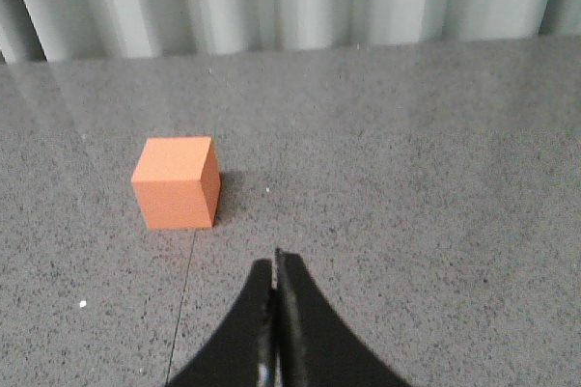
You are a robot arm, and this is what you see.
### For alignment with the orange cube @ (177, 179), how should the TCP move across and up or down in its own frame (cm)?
Shift 8 cm to the left and 8 cm down.

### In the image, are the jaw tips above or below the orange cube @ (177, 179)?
In the image, the jaw tips are below the orange cube @ (177, 179).

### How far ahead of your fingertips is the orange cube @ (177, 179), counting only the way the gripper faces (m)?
0.27 m ahead.

